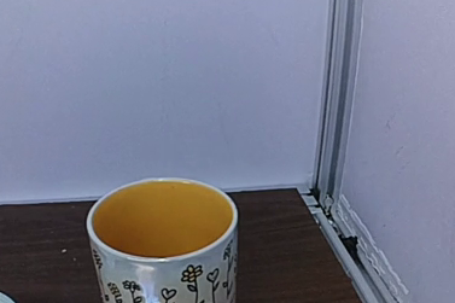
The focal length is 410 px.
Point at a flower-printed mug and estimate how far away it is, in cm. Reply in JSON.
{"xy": [164, 283], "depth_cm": 20.3}
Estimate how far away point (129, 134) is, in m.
0.47
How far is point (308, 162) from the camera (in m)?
0.53
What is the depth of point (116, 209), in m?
0.25
